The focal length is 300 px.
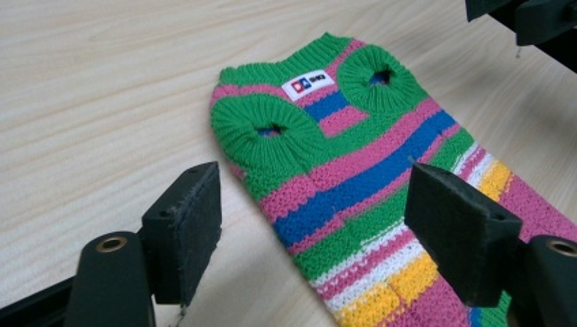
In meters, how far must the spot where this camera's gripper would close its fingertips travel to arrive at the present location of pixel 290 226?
0.040

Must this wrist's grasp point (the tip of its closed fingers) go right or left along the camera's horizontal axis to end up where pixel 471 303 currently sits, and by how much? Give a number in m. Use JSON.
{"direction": "right", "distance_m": 0.035}

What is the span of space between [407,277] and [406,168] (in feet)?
0.224

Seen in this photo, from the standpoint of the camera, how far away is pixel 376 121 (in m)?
0.199

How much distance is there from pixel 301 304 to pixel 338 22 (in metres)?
0.239

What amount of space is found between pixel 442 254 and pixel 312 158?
0.090m

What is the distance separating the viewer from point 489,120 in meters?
0.244

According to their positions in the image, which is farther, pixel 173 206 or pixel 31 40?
pixel 31 40

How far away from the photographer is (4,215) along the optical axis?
0.127 metres

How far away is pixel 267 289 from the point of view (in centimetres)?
13.5

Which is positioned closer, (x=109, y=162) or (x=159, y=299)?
(x=159, y=299)

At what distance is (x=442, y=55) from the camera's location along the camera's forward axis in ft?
0.924

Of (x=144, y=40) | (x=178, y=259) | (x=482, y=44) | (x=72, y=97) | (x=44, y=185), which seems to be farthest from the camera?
(x=482, y=44)

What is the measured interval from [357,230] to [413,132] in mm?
87

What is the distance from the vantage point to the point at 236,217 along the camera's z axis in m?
0.150

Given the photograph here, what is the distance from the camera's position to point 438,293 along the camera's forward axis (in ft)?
0.474

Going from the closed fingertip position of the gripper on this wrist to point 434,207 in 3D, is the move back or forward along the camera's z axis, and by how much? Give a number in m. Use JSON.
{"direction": "back", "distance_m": 0.028}

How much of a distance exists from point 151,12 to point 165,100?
0.088 meters

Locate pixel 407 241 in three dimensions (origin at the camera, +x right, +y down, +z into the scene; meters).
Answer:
(0.063, 0.042, 0.157)

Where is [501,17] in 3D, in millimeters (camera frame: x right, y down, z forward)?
(260, -179, 358)

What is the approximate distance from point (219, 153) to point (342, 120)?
82 mm

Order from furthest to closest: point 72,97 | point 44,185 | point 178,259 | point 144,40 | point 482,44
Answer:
point 482,44 > point 144,40 > point 72,97 > point 44,185 > point 178,259

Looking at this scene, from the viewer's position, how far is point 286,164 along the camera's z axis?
157mm

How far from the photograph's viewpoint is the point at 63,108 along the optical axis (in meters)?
0.161

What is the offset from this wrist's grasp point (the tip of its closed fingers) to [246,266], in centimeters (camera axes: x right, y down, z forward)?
(-2.9, 4.1, 2.5)

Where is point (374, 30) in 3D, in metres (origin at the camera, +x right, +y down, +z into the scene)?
(0.081, -0.125, 0.277)

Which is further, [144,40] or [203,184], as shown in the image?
[144,40]
